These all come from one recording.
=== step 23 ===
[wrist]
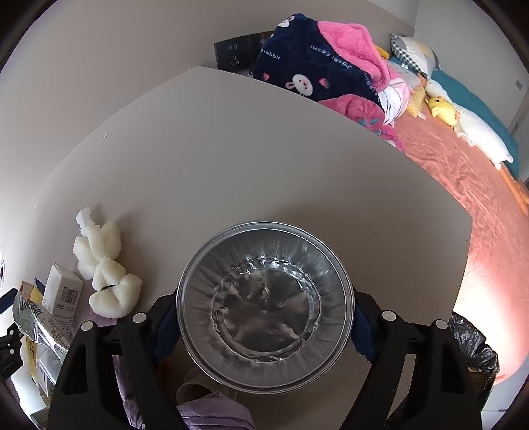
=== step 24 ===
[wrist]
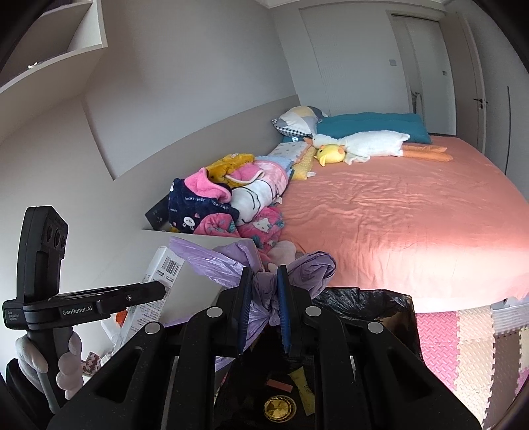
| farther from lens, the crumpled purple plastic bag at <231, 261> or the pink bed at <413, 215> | The pink bed |
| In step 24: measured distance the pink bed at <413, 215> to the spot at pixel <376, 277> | 324 millimeters |
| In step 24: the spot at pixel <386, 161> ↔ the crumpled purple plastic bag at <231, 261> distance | 1386 millimeters |
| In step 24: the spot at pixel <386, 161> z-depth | 1151 millimeters |
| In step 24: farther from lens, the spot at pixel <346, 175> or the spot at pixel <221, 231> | The spot at pixel <346, 175> |
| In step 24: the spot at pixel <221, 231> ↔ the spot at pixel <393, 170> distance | 1078 millimeters |
